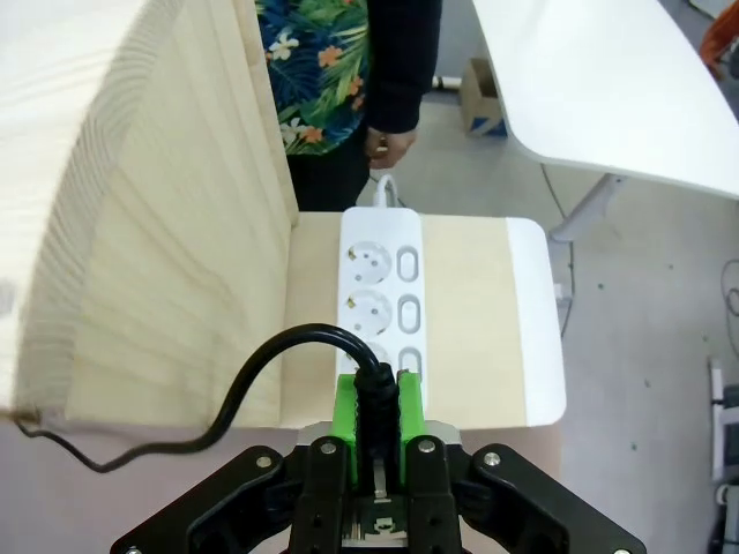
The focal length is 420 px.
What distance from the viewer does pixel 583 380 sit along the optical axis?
1328 millimetres

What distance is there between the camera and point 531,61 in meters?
0.596

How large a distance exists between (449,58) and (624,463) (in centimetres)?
196.4

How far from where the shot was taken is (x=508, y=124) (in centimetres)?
54.9

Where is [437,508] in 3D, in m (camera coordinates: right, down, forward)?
(0.014, 0.047, 0.081)

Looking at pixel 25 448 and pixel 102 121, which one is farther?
pixel 25 448

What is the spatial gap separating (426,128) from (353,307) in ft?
5.076

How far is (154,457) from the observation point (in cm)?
35.9

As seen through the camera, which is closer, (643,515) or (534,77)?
(534,77)

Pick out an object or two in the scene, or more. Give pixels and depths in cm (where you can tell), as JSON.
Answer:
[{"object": "black cable", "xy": [247, 383]}, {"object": "power strip", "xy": [381, 282], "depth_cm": 33.3}, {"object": "white base board", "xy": [527, 345], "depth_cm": 35.9}]

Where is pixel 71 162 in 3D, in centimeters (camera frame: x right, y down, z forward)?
(-6.5, -2.7, 7.2)

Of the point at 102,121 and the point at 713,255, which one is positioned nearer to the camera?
the point at 102,121

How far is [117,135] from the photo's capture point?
0.292ft

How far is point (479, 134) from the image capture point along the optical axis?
5.517 ft

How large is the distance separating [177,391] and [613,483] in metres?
1.564

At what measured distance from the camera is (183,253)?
141mm

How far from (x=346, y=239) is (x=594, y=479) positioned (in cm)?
137.0

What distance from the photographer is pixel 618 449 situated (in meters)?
1.241
